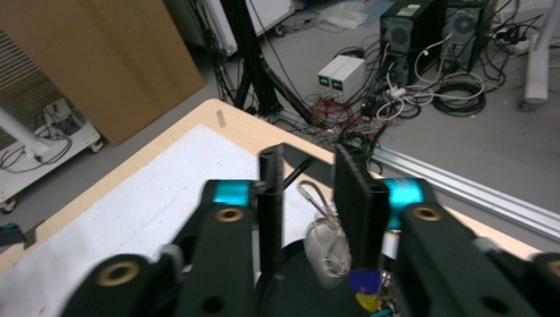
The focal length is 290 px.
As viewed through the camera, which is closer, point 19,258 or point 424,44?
point 19,258

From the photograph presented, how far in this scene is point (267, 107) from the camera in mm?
1537

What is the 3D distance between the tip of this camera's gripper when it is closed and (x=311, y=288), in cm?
24.5

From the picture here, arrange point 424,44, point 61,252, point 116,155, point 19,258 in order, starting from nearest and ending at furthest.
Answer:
1. point 61,252
2. point 19,258
3. point 424,44
4. point 116,155

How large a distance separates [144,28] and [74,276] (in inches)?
61.65

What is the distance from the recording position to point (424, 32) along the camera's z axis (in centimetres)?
134.0

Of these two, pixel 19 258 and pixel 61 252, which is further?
pixel 19 258

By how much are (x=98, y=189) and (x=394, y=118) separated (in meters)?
1.226

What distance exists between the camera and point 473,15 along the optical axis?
1221 millimetres

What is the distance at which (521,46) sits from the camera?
4.630ft

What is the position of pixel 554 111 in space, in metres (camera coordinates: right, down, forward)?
(1.111, -0.188, 1.156)

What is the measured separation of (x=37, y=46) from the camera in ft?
4.424

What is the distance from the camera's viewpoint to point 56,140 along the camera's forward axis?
184.9 centimetres

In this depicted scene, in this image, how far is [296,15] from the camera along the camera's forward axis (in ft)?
8.020

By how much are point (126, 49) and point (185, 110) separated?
1.546 feet

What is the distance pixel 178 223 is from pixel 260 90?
1.124 m

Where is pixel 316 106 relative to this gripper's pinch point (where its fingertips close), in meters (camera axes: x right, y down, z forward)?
(0.189, -0.286, 1.441)

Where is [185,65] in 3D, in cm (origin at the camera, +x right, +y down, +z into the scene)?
(-60.8, -60.0, 185.2)

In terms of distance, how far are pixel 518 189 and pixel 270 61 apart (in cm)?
159.9

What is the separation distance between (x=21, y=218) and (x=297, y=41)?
2.042 meters

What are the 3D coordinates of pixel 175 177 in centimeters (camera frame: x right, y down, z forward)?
(-18.2, 3.4, 49.9)

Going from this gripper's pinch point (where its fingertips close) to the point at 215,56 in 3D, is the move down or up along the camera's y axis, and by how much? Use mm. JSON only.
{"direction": "up", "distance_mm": 420}

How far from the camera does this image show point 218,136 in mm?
541

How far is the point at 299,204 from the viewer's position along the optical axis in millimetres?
391

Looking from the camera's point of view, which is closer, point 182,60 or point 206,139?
point 206,139

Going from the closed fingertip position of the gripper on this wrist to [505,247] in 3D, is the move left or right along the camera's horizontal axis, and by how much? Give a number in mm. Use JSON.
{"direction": "right", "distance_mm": 233}

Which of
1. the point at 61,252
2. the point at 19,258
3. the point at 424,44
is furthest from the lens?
the point at 424,44
